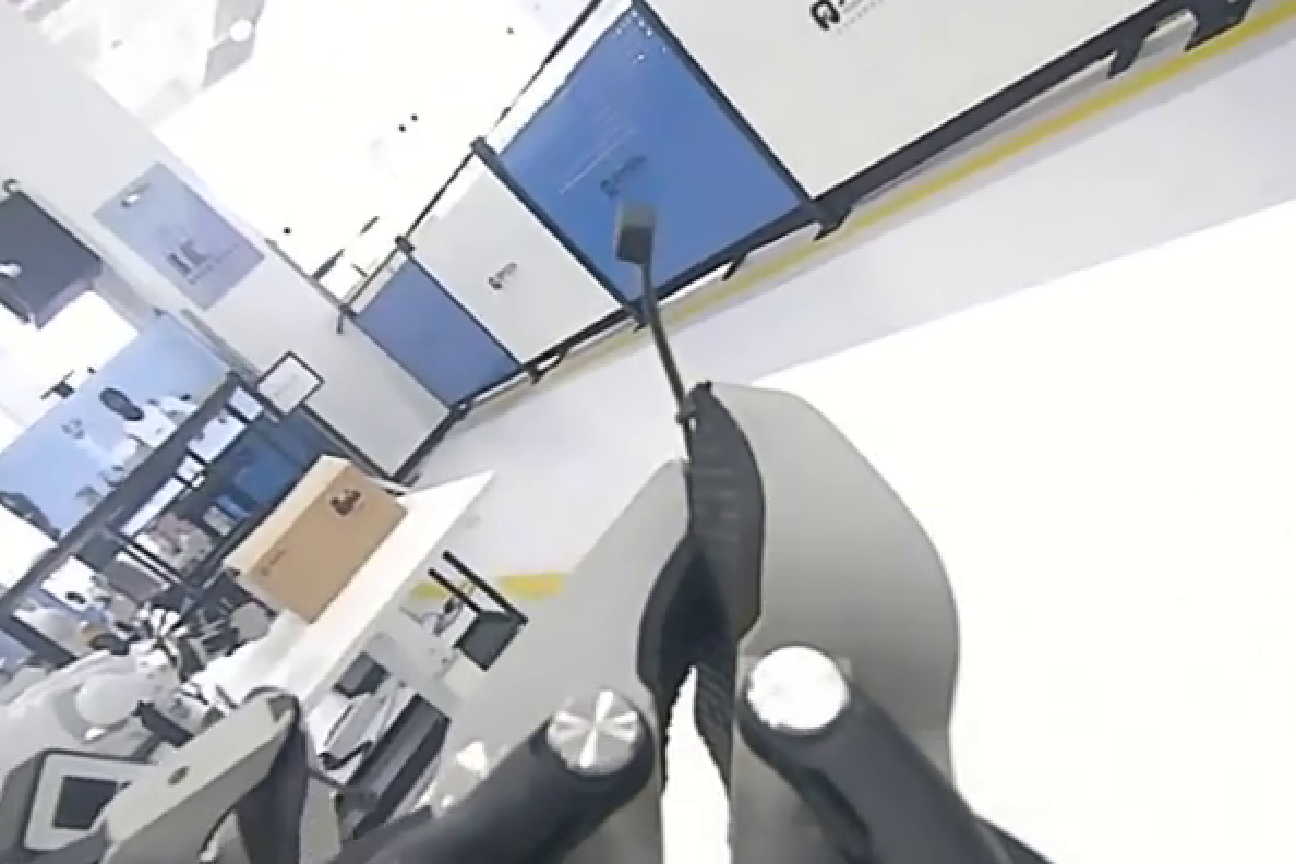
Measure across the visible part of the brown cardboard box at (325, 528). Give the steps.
Actual span ≈ 27.1 cm
Opposite edges: (265, 596), (371, 477)
Span in pixels = √((371 − 265)² + (596 − 477)²) = 159 px
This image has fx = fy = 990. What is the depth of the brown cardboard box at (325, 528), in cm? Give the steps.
Depth = focal length × actual span / span in pixels = 990 × 27.1 / 159 = 168.7 cm
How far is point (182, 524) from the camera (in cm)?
318.0
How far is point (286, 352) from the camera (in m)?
4.497
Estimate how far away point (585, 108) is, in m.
3.244
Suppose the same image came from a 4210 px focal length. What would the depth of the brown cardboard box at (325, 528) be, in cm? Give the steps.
Depth = focal length × actual span / span in pixels = 4210 × 27.1 / 159 = 717.6 cm
